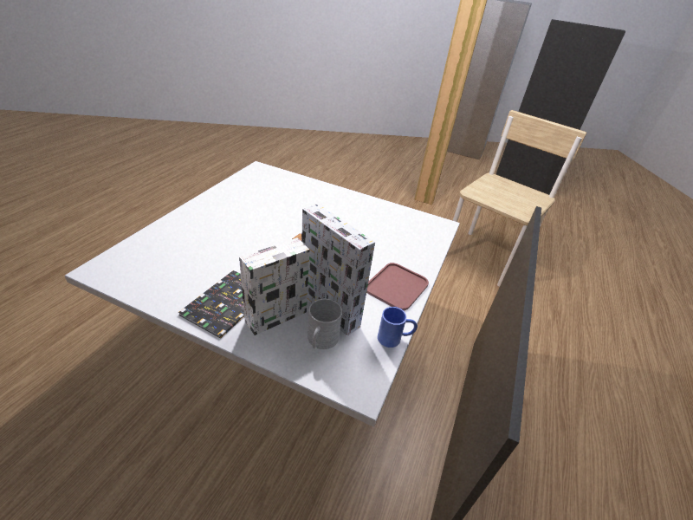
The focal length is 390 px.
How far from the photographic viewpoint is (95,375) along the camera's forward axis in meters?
1.63

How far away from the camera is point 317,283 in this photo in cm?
110.9

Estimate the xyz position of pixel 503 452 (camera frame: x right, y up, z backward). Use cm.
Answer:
(30.4, -37.3, -76.2)

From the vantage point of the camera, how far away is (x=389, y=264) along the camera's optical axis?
4.432ft

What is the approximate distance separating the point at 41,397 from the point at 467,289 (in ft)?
6.79

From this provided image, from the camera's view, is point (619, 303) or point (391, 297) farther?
point (619, 303)

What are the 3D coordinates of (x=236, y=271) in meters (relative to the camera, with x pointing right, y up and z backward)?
(-0.348, -0.037, -1.243)

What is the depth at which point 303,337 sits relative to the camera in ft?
3.53

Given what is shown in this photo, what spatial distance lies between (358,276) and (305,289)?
193 mm

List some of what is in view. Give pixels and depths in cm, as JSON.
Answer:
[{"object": "box", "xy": [275, 284], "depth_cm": 100.1}, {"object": "mug", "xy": [323, 329], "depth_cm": 100.2}]

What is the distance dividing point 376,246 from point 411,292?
0.26m

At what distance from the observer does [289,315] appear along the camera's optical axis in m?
1.11

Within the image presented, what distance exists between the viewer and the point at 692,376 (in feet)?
6.36

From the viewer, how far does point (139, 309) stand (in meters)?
1.10

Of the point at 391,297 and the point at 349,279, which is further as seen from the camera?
the point at 391,297

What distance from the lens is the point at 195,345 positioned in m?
1.80

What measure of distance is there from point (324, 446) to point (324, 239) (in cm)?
90.2

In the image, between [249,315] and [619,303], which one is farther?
[619,303]
